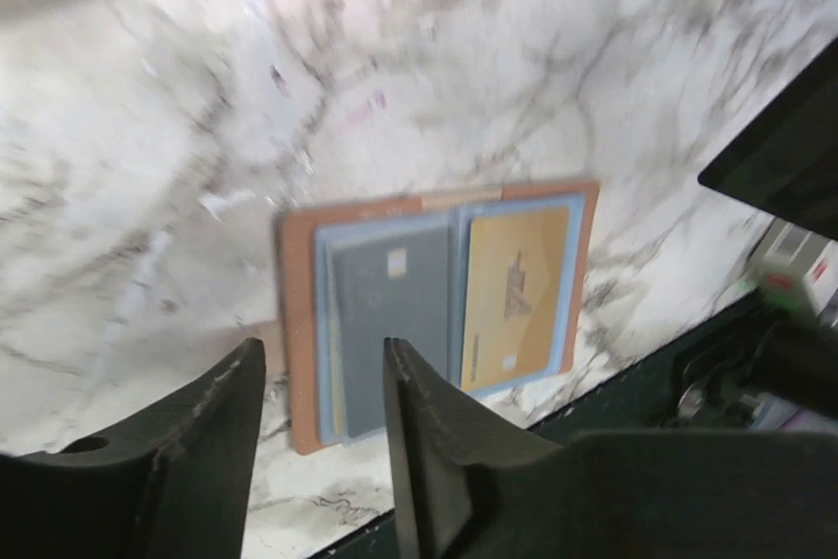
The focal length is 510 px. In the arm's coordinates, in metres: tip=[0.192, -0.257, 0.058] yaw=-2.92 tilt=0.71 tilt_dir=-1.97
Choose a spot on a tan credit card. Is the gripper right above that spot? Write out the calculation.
Tan credit card: pixel (518, 239)
Where the gripper would land: (273, 301)
Gap right in the picture ≈ 0.120 m
Gap up in the picture ≈ 0.012 m
Picture right, in the arm's axes = (cos(yaw), sin(yaw)) = (cos(-2.92), sin(-2.92)) = (-0.976, -0.220)
Picture up, in the arm's axes = (-sin(yaw), cos(yaw)) = (0.220, -0.976)
Move = gap right × picture right + gap up × picture up = 0.120 × (-0.976, -0.220) + 0.012 × (0.220, -0.976) = (-0.114, -0.038) m
Target = tip + move = (0.192, -0.257) + (-0.114, -0.038) = (0.078, -0.295) m
Distance to move = √((-0.114)² + (-0.038)²) = 0.120 m
Lined up (within 0.02 m)? 0.120 ≥ 0.02, so no
